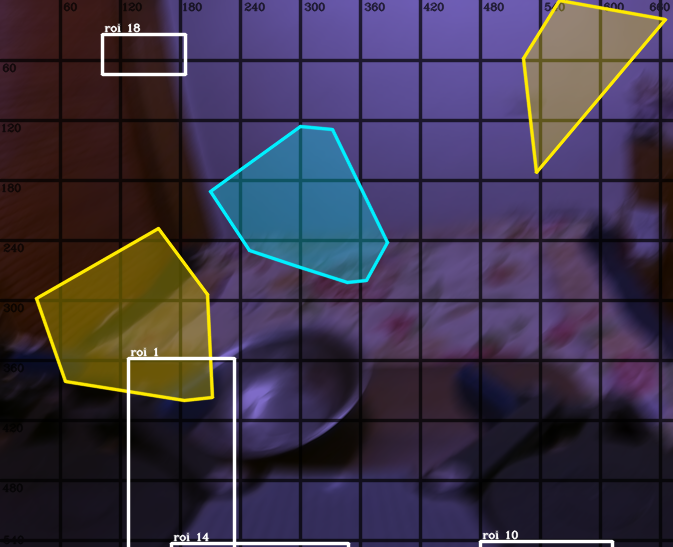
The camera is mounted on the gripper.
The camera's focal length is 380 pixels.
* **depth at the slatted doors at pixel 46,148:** 81.5 centimetres
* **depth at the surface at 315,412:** 24.9 centimetres
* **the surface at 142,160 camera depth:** 119.5 centimetres
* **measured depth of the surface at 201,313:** 105.6 centimetres
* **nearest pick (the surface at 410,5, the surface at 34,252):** The surface at 34,252
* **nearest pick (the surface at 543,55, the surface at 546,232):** The surface at 546,232
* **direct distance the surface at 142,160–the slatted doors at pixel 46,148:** 40.8 centimetres
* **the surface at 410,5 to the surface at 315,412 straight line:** 198.1 centimetres
